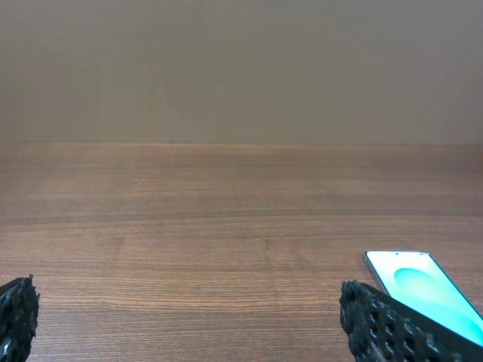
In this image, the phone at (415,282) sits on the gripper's right.
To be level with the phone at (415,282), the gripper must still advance 17.2 cm.
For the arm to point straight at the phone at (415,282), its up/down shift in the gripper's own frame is 15.6 cm down.
